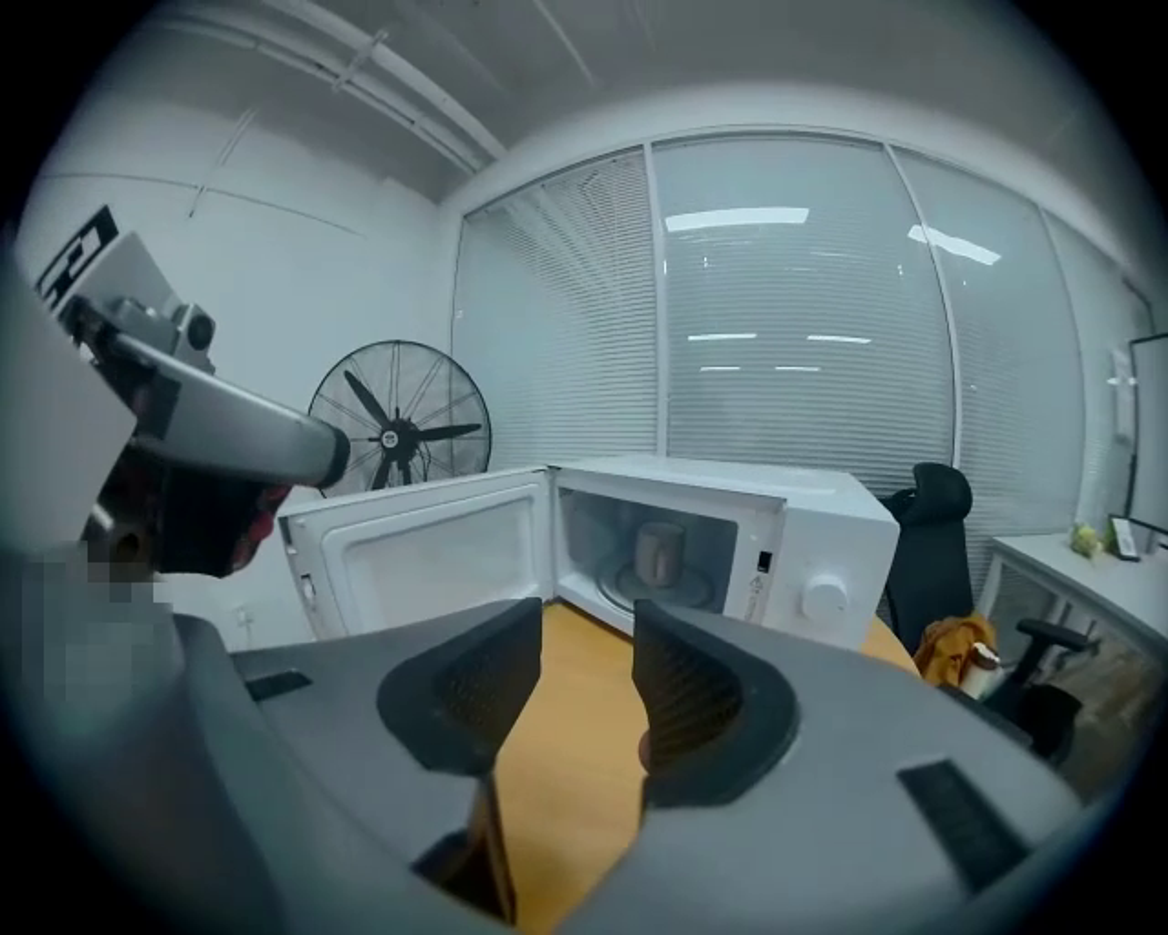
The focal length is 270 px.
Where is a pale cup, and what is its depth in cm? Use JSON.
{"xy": [661, 552], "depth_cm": 41.6}
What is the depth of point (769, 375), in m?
0.764
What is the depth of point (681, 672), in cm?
7.3
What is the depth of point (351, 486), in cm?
88.0
